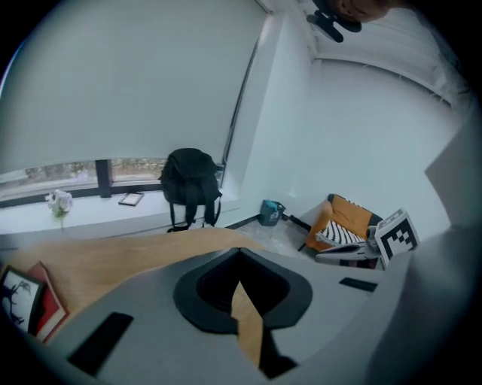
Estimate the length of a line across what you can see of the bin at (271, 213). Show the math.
Actual size: about 26.9 cm
Edges: (260, 210), (281, 216)
Size in the image = sqrt((281 - 260)^2 + (216 - 210)^2) = 22 px
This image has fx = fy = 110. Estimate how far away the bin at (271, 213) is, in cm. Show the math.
Distance = focal length * actual size / size in the image = 110 * 26.9 / 22 = 134.5 cm
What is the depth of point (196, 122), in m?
0.67
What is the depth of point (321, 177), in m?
1.29
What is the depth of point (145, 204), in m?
0.54
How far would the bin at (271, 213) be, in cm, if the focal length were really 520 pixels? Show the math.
Distance = focal length * actual size / size in the image = 520 * 26.9 / 22 = 635.8 cm
